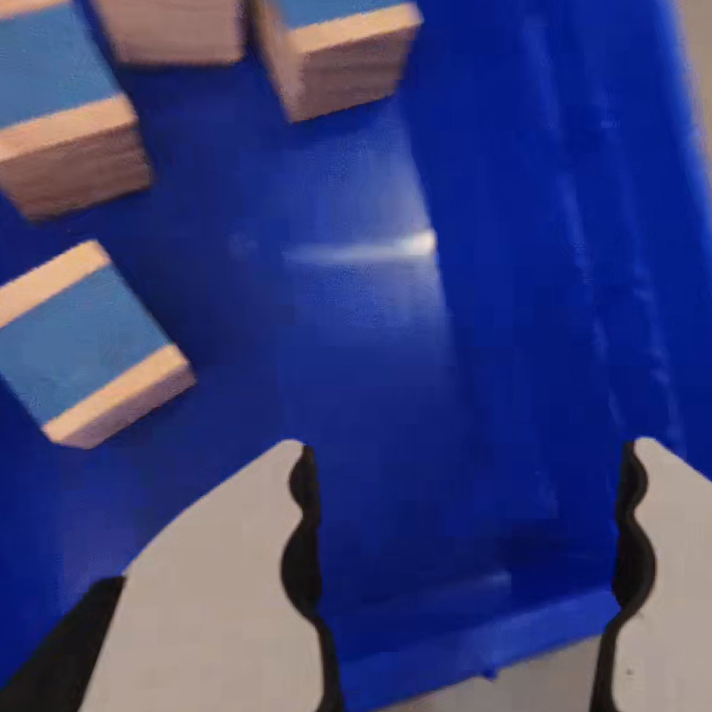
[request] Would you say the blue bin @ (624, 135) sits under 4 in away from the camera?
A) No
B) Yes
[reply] A)
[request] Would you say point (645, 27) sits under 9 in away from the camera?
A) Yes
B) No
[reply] A)
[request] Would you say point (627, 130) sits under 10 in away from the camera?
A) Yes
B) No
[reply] A)
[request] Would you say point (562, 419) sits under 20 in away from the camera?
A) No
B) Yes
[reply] B)
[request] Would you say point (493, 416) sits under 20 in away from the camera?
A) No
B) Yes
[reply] B)
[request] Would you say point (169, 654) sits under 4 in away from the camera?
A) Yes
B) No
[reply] A)
